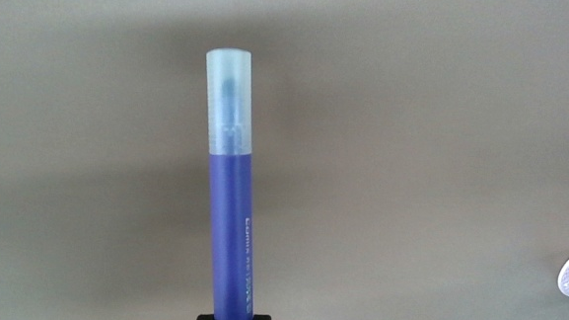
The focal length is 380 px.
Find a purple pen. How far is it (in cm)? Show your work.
Location: (228, 64)
Edge pixels: (211, 224), (251, 223)
Apparent size = sqrt((251 - 211)^2 + (224 - 223)^2) = 40 px
Actual size: about 1.5 cm
Distance = focal length * actual size / apparent size = 380 * 1.5 / 40 = 14.2 cm
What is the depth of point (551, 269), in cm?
37.6
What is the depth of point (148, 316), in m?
0.361
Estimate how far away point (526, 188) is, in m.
0.326
